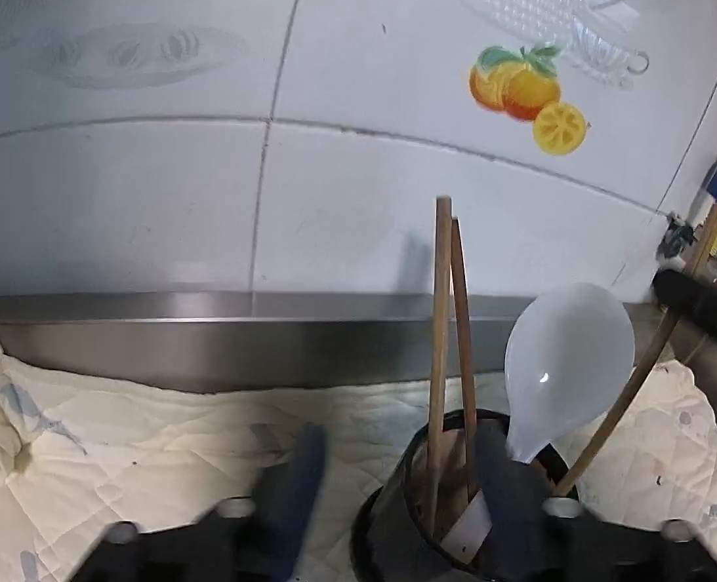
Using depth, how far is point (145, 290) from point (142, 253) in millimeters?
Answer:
Somewhere around 28 mm.
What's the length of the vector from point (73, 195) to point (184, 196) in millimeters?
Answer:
Looks like 68 mm.
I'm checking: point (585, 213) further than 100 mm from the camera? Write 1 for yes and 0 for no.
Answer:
1
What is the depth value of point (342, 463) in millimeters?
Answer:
I'd say 287 mm.
